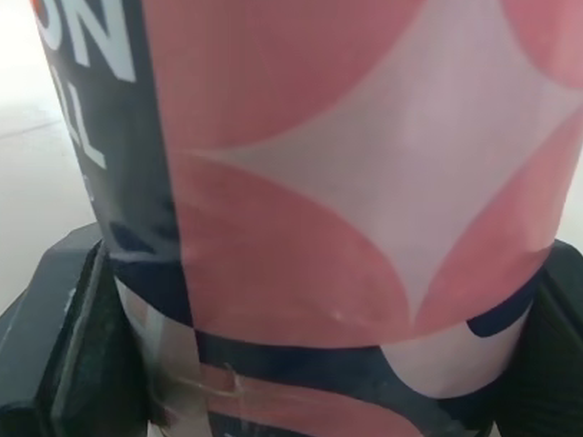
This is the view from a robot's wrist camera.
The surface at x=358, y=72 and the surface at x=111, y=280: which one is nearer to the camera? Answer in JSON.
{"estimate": "surface at x=358, y=72"}

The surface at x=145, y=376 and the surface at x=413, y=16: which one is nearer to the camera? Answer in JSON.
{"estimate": "surface at x=413, y=16"}

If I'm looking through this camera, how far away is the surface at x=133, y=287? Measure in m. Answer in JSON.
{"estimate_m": 0.062}

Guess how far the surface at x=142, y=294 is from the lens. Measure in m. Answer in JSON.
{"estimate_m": 0.061}

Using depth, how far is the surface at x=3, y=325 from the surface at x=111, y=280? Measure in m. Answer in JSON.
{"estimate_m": 0.014}

